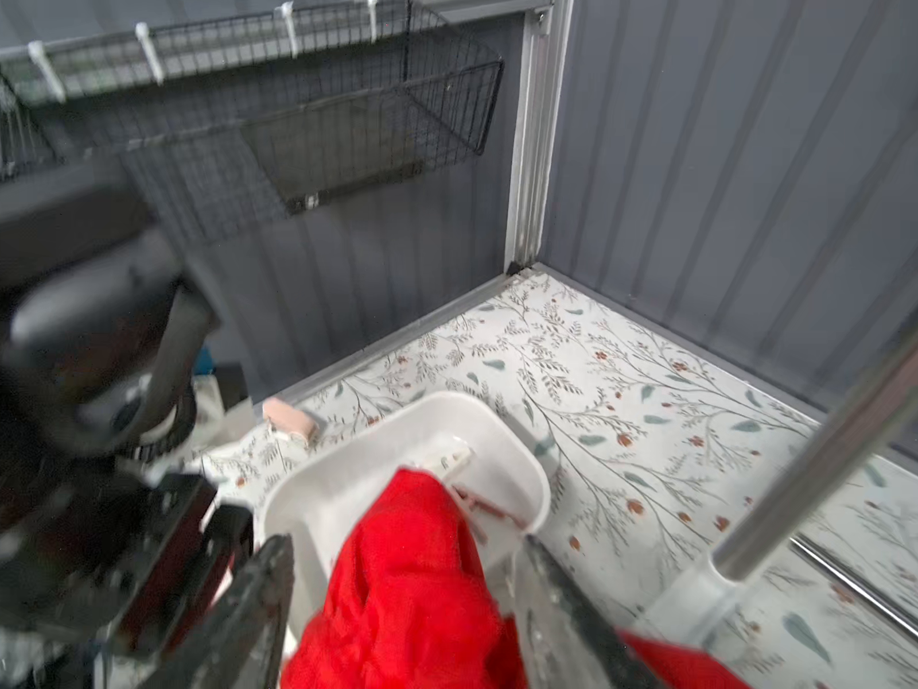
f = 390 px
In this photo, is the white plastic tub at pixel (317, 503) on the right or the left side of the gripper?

left

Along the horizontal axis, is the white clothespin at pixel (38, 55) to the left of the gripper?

yes

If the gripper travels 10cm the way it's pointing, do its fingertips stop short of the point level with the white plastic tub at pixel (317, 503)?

yes

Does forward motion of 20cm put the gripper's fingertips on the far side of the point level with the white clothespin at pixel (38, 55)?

no

